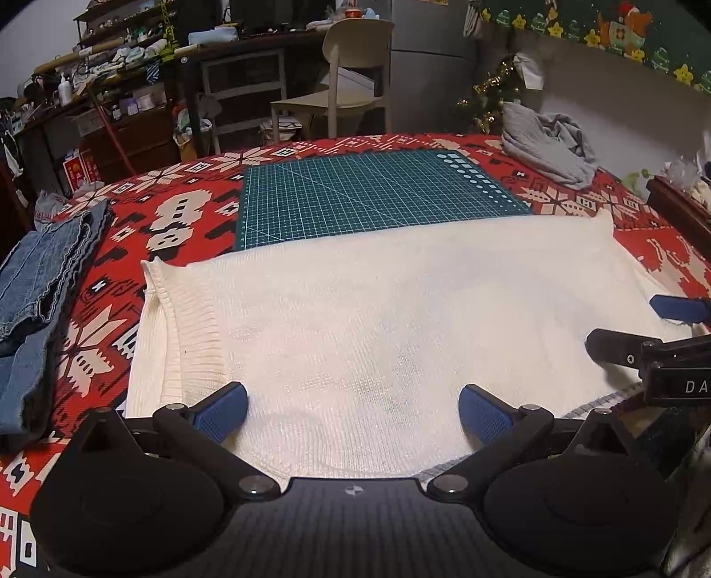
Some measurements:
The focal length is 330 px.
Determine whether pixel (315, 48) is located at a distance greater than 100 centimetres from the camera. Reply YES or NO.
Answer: YES
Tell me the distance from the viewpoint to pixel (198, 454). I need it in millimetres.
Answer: Its depth is about 70 millimetres.
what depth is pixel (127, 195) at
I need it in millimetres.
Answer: 361 millimetres.
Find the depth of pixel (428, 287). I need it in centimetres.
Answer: Its depth is about 20.3 centimetres.
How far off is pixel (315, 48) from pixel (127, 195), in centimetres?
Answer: roughly 157.4 centimetres
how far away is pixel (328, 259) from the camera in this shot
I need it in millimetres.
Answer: Looks like 219 millimetres.
